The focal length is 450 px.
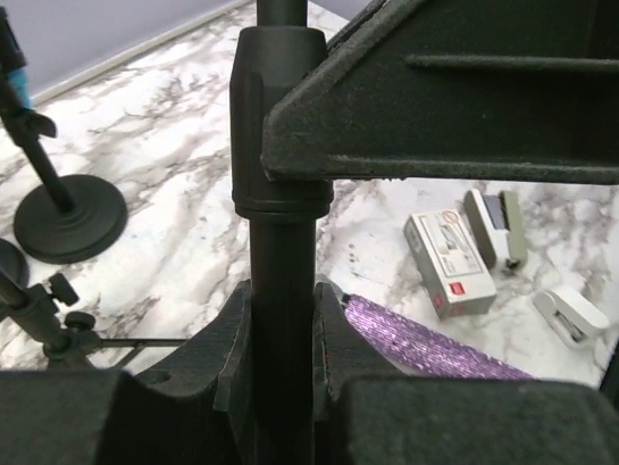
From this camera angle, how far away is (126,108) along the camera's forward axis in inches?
23.22

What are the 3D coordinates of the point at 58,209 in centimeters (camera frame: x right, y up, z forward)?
(-25.8, 2.3, 45.4)

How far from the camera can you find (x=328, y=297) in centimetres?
12.8

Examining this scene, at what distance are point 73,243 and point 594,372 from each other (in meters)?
0.532

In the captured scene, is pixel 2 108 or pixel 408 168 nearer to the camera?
pixel 408 168

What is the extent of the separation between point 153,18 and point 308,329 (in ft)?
2.319

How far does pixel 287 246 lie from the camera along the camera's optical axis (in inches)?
4.24

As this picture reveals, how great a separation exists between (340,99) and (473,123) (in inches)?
1.14

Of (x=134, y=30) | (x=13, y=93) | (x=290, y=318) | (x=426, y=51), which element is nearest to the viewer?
(x=426, y=51)

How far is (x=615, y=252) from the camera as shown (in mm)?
519

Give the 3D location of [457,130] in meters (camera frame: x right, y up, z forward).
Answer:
(0.032, 0.022, 0.095)

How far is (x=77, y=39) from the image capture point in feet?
1.989

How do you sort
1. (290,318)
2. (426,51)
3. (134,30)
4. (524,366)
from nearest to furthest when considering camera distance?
(426,51) → (290,318) → (524,366) → (134,30)

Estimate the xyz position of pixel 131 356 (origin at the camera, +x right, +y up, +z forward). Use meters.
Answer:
(-0.160, -0.111, 0.396)

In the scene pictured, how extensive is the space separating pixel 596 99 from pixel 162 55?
2.232 ft

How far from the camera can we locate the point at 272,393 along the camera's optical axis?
0.380 feet

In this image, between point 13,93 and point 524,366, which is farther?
point 524,366

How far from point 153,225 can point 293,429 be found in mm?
406

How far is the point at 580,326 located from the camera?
42.4cm

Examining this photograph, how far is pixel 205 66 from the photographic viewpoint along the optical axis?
657 mm

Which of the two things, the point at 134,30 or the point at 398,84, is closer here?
the point at 398,84

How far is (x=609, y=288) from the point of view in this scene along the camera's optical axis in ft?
1.604

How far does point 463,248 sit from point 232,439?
42.4 centimetres
